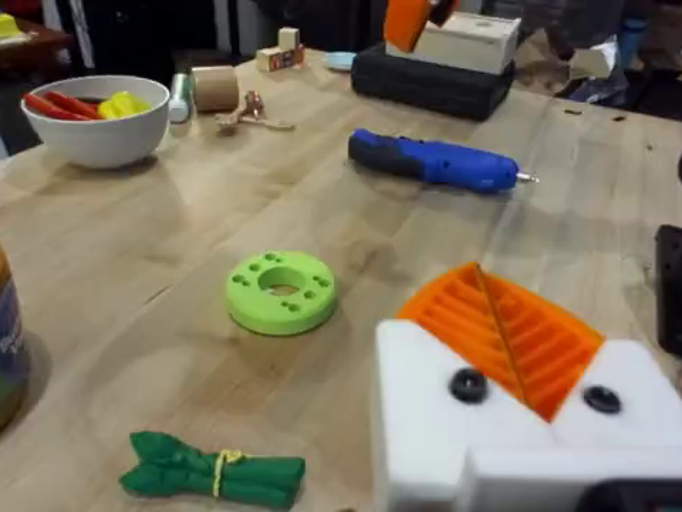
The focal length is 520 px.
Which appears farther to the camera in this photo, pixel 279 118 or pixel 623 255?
pixel 279 118

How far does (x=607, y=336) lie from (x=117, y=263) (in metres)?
0.417

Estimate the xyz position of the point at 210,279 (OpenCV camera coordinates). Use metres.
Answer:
(-0.111, 0.020, 0.445)

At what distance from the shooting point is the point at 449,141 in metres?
0.712

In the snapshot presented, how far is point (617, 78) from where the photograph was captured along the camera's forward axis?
3.514 feet

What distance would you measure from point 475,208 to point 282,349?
290 mm

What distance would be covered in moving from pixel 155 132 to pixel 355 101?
34.7cm

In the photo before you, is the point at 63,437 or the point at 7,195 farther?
the point at 7,195

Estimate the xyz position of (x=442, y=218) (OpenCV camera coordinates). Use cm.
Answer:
(10.8, -4.0, 54.5)

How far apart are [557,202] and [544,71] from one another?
0.611 meters

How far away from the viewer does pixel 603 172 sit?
651mm

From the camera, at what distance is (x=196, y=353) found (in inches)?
14.82

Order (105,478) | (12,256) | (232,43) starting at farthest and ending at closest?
(232,43) → (12,256) → (105,478)

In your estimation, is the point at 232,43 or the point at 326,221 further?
the point at 232,43

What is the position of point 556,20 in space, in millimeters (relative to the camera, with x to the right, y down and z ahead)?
(511, -557, 1221)

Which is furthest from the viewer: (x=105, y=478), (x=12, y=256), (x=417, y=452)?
(x=12, y=256)

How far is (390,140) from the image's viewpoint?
2.004 feet

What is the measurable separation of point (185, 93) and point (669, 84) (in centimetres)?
121.4

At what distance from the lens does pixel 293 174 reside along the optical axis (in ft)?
2.010

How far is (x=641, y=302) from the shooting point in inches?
17.62

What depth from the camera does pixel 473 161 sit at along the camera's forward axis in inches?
22.72

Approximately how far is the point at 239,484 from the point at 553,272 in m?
0.337

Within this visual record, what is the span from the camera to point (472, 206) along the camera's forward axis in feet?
1.863
